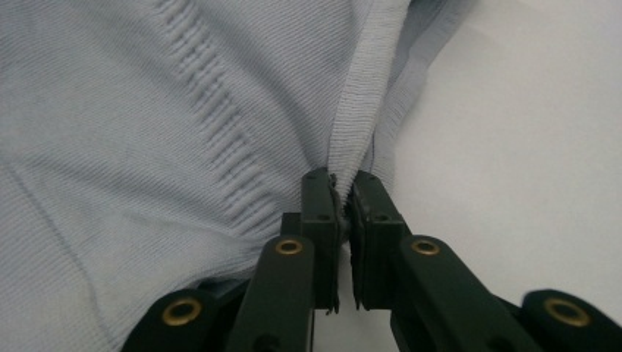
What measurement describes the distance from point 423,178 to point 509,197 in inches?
1.45

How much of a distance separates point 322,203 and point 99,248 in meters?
0.06

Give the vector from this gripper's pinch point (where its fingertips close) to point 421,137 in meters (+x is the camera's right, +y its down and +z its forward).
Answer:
(0.042, -0.024, 0.033)

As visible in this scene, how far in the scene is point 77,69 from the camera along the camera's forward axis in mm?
95

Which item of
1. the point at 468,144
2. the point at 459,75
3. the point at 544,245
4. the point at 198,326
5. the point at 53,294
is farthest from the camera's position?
the point at 459,75

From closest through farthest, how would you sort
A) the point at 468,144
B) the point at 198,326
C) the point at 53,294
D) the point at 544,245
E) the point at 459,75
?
the point at 198,326 → the point at 53,294 → the point at 544,245 → the point at 468,144 → the point at 459,75

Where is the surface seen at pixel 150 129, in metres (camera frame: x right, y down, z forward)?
(-0.046, -0.013, 0.092)

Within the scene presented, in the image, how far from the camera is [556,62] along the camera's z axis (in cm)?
18.1

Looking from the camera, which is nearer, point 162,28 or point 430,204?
point 162,28

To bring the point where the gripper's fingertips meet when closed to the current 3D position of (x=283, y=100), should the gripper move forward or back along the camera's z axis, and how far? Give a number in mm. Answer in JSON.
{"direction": "back", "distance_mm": 21}

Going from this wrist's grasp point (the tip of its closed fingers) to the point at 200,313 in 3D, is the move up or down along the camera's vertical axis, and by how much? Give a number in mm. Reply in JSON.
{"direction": "down", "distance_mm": 19}

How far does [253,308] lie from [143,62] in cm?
8.0

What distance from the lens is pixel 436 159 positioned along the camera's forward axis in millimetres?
140

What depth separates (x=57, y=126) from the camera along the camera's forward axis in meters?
0.09

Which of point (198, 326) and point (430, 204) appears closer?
point (198, 326)

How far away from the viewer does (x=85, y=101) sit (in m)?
0.09

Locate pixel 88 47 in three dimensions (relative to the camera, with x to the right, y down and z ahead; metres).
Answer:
(-0.067, -0.039, 0.096)

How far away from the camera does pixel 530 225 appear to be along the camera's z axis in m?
0.13

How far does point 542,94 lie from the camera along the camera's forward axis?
16.7 centimetres

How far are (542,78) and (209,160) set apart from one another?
18.3cm

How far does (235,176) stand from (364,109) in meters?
0.04

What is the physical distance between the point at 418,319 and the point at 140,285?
69 mm

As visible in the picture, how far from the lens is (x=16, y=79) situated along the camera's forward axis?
0.09 m

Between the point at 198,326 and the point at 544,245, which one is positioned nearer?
the point at 198,326

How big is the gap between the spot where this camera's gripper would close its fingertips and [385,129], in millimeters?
41

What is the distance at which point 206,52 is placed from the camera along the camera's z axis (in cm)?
9.3

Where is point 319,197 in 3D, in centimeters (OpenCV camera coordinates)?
(0.2, 0.6, 8.3)
